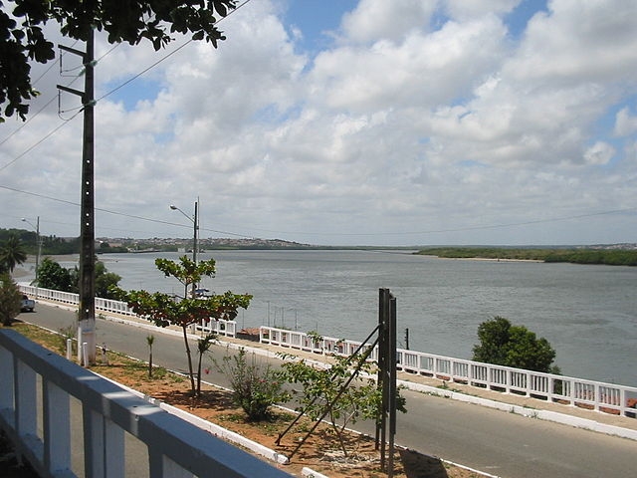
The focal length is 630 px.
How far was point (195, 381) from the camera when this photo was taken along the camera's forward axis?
16859 mm

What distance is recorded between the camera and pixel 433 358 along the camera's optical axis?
1895cm

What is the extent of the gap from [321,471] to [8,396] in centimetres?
643

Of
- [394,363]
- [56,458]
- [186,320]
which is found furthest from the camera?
[186,320]

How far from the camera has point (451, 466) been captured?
1036 centimetres

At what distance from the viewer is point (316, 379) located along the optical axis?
37.6 feet

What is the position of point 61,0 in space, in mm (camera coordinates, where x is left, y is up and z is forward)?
(1887, 1748, 4590)

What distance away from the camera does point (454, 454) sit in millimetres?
11281

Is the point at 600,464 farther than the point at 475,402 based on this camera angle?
No

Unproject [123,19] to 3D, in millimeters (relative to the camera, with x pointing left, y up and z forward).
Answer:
(1378, 1554, 4434)

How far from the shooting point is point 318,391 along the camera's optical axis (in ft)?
36.7

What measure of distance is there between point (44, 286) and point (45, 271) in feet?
4.72

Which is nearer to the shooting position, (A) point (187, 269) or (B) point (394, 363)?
(B) point (394, 363)

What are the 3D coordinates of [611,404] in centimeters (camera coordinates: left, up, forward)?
(-681, -385, 1455)

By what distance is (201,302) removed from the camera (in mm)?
14945

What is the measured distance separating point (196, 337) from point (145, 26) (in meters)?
23.8

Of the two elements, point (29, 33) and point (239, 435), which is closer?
point (29, 33)

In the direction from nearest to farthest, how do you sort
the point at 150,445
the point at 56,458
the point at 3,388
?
the point at 150,445 < the point at 56,458 < the point at 3,388

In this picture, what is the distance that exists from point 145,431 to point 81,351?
55.5 feet

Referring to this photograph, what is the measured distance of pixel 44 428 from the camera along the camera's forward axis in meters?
3.47

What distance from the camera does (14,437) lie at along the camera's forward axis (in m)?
4.04

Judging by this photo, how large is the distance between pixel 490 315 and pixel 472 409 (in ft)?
146

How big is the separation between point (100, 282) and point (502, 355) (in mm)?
46017
